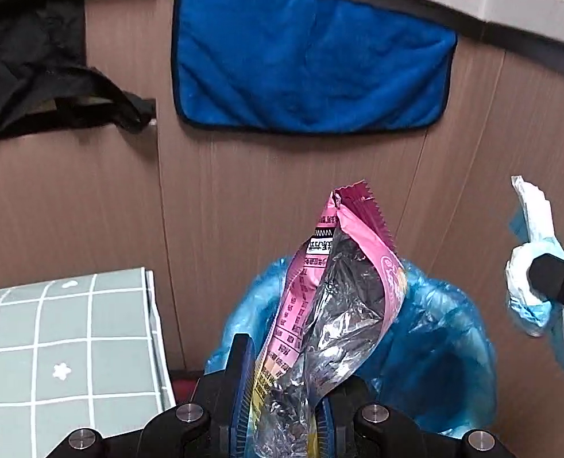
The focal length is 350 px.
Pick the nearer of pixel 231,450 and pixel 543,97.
Pixel 231,450

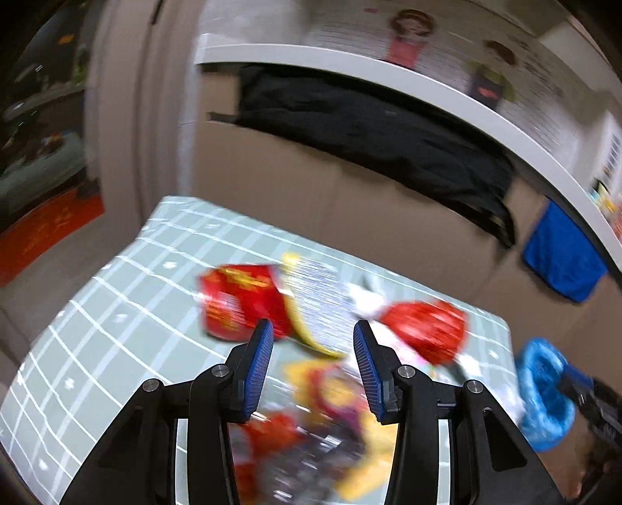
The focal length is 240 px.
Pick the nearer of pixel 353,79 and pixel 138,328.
Pixel 138,328

